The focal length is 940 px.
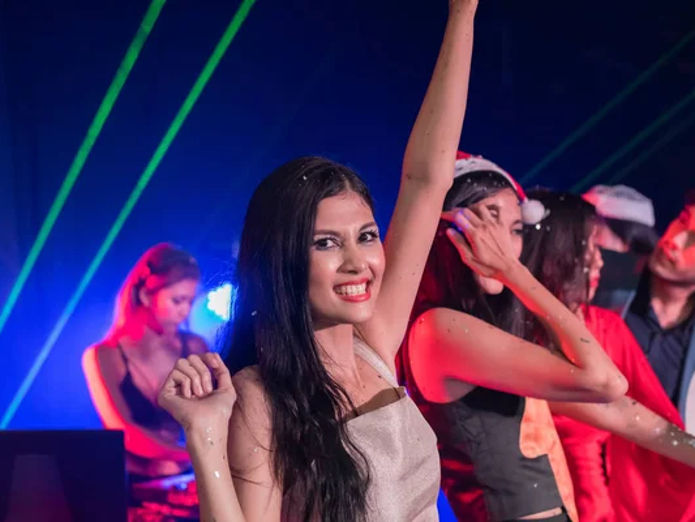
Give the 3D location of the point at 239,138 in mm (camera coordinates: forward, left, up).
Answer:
(3396, 393, 442)

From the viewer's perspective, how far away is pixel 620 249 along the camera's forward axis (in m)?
3.71

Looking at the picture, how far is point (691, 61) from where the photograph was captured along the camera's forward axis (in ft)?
14.3

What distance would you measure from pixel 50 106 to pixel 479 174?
1545 mm

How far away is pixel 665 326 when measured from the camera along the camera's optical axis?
343 centimetres

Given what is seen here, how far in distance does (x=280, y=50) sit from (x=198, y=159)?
1.65ft

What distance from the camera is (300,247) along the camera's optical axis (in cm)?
143

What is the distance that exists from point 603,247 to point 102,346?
6.42 ft

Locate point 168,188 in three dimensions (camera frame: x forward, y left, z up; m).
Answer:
(3.33, 0.64, 0.26)

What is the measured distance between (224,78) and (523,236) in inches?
48.6

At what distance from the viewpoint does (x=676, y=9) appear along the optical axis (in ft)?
14.1

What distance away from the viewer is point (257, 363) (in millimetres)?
1486

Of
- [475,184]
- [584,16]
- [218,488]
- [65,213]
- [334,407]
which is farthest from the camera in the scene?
[584,16]

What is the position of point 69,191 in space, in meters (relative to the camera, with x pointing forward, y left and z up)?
(3.15, 0.93, 0.23)

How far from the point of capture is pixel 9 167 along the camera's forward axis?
9.84 ft

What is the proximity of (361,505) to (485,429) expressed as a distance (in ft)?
2.44

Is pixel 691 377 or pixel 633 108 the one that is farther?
pixel 633 108

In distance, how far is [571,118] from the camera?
4.09m

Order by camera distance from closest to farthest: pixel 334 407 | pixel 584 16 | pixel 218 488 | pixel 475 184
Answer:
pixel 218 488 < pixel 334 407 < pixel 475 184 < pixel 584 16

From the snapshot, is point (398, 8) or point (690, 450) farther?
point (398, 8)

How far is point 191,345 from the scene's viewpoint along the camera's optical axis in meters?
3.53

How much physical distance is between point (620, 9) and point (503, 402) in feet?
8.58

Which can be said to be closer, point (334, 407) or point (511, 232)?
point (334, 407)
